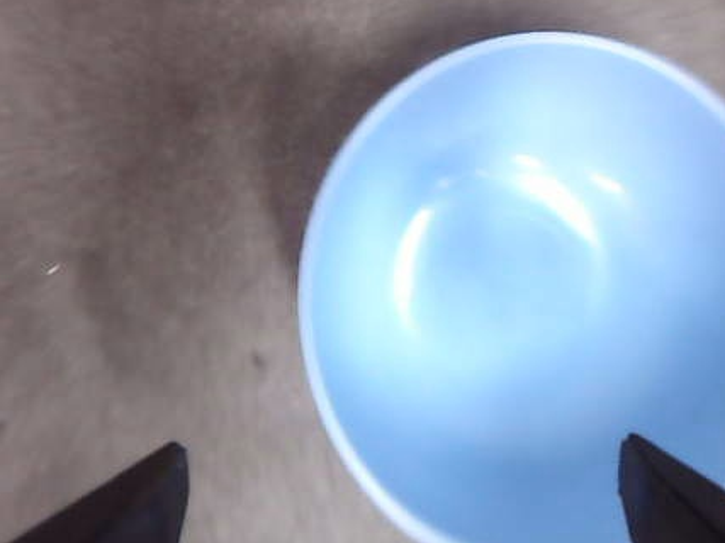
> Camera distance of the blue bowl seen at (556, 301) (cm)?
24.2
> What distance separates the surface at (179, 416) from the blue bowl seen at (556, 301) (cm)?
12.1
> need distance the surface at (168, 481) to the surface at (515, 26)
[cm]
19.4
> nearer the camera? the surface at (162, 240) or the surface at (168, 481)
surface at (168, 481)
